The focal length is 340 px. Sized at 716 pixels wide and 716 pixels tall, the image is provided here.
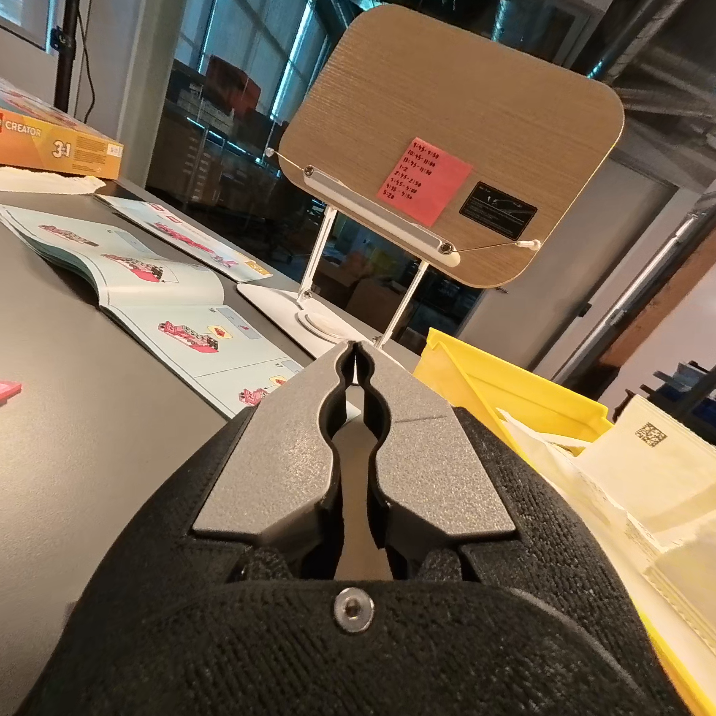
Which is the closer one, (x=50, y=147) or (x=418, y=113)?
(x=418, y=113)

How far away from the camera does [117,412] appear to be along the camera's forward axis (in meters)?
0.191

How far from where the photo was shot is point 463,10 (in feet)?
11.137

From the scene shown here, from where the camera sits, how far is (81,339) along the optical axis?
22.8cm

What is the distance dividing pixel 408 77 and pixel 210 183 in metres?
3.998

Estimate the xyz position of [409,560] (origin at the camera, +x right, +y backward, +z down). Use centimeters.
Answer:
(1.1, -7.1, 4.4)

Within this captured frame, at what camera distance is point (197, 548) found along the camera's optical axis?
0.060m

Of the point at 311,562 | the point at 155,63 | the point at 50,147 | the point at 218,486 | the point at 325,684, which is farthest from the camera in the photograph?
the point at 155,63

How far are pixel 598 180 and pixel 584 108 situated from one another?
3.975 m

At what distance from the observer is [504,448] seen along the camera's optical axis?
82 millimetres

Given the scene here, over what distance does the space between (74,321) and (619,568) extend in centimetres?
35.6

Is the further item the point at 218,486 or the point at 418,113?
the point at 418,113

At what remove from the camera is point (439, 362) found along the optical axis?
0.260 metres

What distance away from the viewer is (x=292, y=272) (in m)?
3.709

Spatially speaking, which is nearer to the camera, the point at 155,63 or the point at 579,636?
the point at 579,636

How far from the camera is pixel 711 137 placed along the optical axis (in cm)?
295.2

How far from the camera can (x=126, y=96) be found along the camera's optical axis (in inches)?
108.61

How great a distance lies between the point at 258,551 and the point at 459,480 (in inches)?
1.71

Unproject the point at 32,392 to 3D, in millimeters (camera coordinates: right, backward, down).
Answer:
(-169, -176, 19)

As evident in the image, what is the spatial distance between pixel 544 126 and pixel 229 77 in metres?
4.262

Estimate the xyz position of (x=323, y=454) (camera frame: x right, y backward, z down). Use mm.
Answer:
(-8, -80, 24)

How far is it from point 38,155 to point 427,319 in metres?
4.088

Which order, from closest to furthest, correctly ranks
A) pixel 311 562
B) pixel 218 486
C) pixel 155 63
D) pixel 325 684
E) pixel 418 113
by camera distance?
pixel 325 684, pixel 218 486, pixel 311 562, pixel 418 113, pixel 155 63
